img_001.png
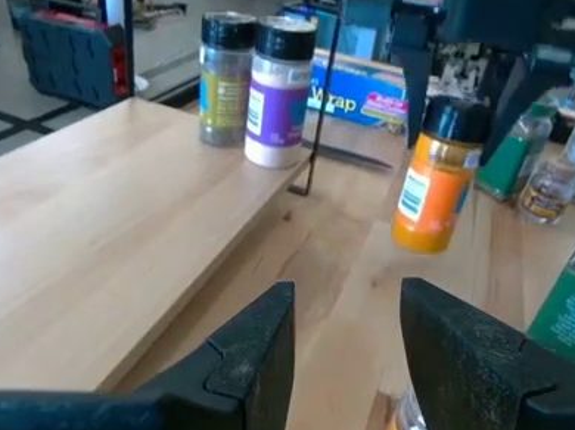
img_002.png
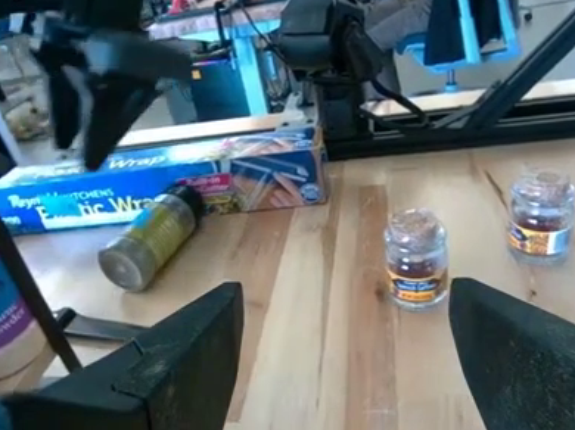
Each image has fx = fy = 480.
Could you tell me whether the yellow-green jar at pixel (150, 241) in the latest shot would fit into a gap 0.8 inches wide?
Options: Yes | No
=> No
